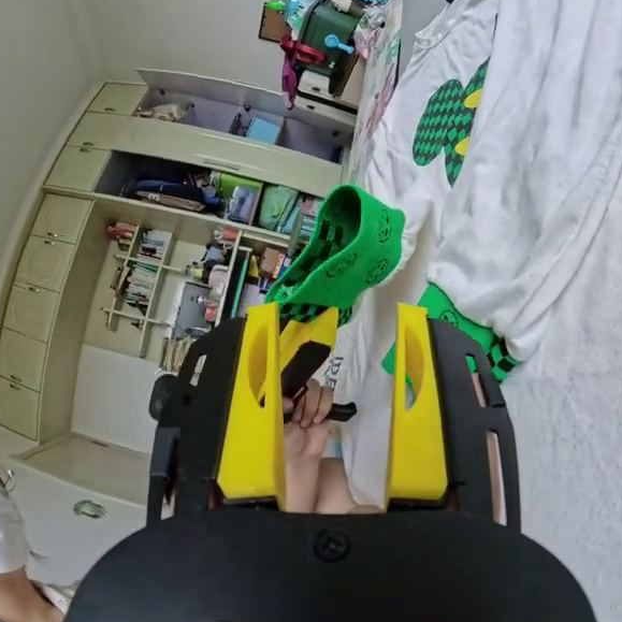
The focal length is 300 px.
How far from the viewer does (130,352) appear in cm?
493.9

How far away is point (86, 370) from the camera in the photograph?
15.465ft

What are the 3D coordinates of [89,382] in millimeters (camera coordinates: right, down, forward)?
(-4144, 1314, 4706)

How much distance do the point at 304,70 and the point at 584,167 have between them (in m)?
4.31

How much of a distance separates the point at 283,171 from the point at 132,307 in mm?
3530

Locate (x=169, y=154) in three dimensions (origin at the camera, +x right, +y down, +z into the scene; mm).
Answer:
(-2336, -2541, 4271)

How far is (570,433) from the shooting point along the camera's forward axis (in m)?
0.38

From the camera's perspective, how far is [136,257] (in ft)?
15.81

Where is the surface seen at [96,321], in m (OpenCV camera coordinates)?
(-3.973, 0.186, 4.803)

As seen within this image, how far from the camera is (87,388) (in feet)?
15.38

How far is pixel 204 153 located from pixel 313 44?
7.881ft

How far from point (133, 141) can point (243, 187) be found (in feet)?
6.99

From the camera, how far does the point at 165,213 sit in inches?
172.17

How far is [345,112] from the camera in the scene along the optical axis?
3.81 m

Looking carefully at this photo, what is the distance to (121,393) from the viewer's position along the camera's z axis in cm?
483.4

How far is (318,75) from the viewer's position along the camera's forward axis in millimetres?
3453
